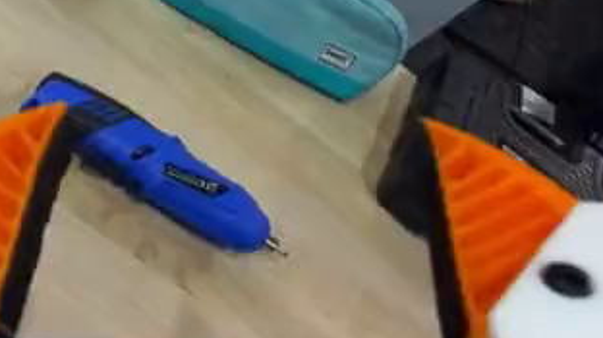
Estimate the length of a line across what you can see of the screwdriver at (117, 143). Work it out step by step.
Actual span: about 21.0 cm
Opposite edges: (31, 91), (275, 241)
Span in pixels = sqrt((275 - 31)^2 + (241 - 91)^2) = 286 px
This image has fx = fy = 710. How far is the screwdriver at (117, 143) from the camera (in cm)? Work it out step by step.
Distance from the camera = focal length * actual span / span in pixels = 710 * 21.0 / 286 = 52.1 cm
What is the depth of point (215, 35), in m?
0.626
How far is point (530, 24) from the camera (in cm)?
238.1
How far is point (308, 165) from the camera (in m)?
0.615
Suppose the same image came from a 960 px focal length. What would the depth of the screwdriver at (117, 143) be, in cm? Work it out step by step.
Distance from the camera = focal length * actual span / span in pixels = 960 * 21.0 / 286 = 70.5 cm
